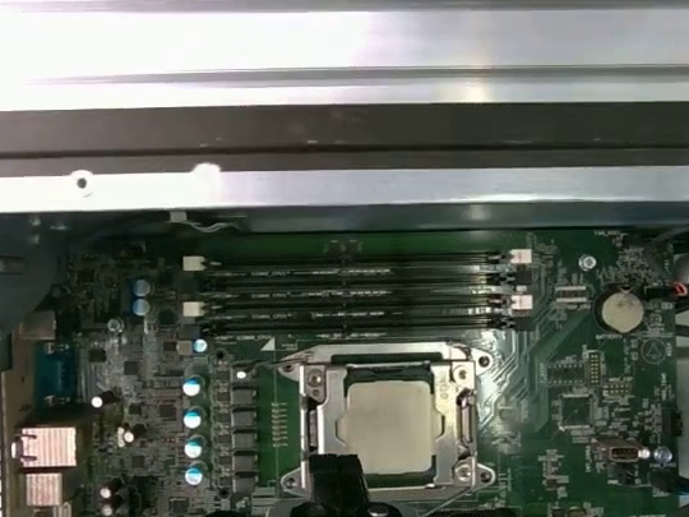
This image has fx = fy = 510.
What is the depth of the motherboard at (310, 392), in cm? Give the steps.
Actual size ~ 30.4 cm
Edge pixels: (36, 383), (674, 405)
Size in pixels = sqrt((674 - 36)**2 + (405 - 383)**2) = 638 px
Distance = focal length * actual size / size in pixels = 510 * 30.4 / 638 = 24.3 cm
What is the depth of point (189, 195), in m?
0.093
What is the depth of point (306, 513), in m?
0.110
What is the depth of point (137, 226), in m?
0.203
